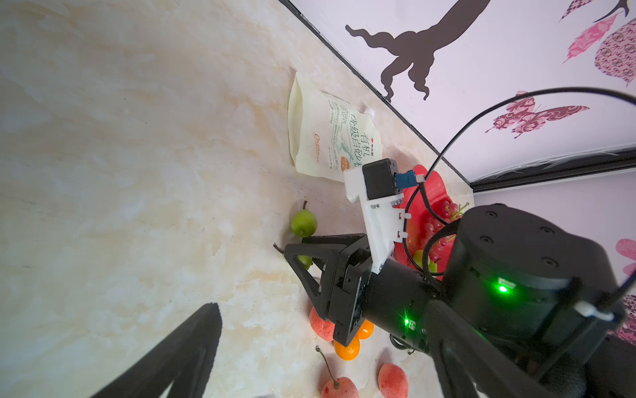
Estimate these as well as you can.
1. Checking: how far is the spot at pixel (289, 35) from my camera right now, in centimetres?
33.2cm
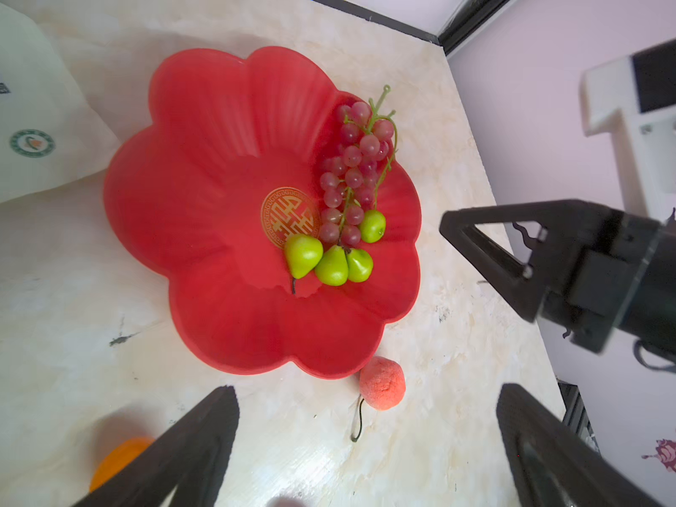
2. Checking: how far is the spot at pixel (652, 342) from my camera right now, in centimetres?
13.8cm
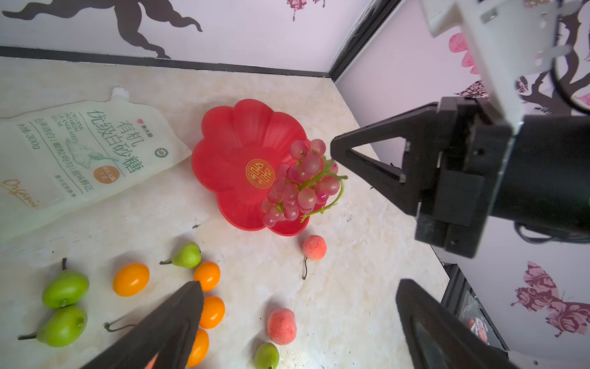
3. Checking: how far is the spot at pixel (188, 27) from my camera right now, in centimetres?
40.6cm
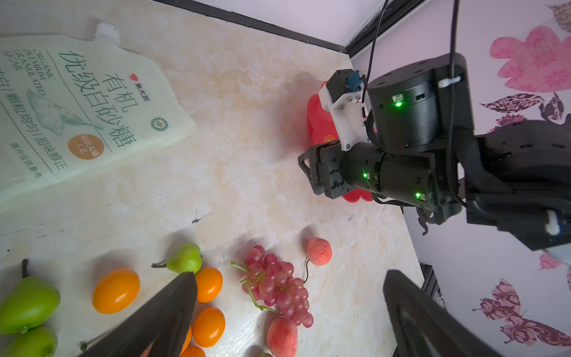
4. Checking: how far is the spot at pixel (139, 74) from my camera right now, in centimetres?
23.5cm
